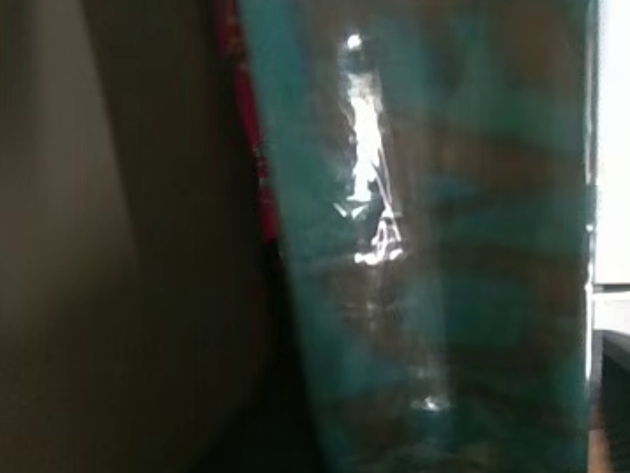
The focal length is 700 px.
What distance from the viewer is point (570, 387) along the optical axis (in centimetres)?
6.9

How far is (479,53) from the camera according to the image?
2.48 inches

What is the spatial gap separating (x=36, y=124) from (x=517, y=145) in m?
0.046

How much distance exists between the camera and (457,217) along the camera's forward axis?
0.215ft

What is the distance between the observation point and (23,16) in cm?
7.0

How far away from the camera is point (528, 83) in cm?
6.3

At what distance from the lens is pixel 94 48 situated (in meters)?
0.079

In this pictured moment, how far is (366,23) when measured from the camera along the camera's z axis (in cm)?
6.4

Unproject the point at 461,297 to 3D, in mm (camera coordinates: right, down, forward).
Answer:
(14, 6, 67)

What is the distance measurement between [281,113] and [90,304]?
0.029m

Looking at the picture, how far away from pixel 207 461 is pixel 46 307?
2.2cm

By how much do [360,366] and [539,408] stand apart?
0.75 inches

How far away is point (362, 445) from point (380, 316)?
1.4 cm

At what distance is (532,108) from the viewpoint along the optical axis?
2.50 inches

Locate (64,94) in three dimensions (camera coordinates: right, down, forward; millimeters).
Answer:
(-25, -14, 75)

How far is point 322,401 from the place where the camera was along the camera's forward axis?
0.072 meters

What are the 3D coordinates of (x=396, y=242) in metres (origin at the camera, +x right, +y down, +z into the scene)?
(0.008, 0.001, 0.067)
